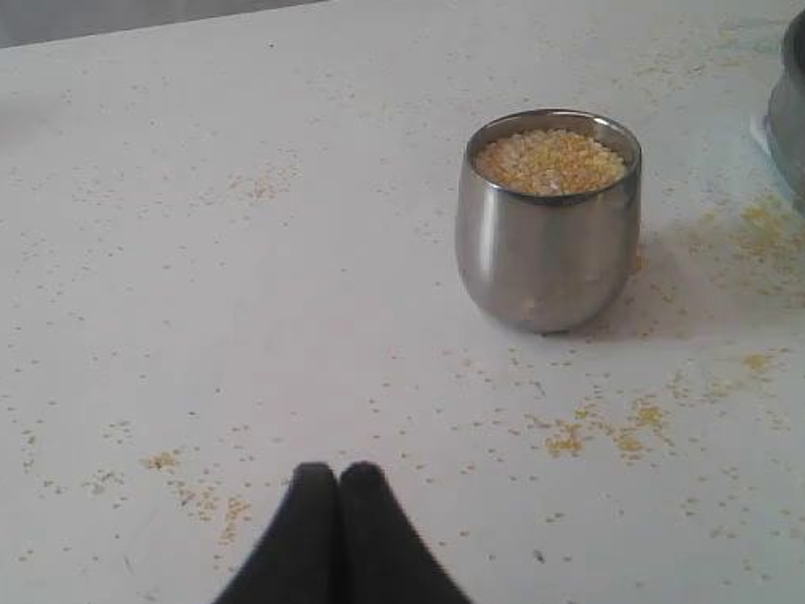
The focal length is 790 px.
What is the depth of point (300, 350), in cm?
35.1
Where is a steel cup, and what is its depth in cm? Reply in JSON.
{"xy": [549, 217], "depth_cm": 29.0}
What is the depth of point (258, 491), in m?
0.295
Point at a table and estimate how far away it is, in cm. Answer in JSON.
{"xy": [58, 282], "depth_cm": 41.3}
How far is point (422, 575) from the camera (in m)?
0.084
